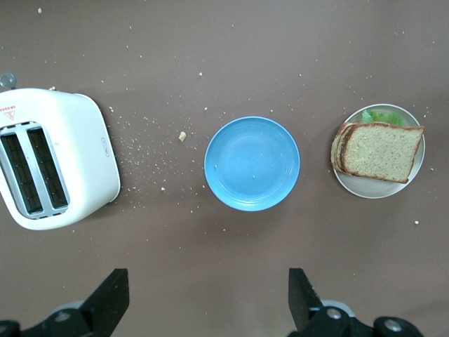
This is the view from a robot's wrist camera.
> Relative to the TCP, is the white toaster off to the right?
No
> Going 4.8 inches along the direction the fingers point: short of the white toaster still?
Yes
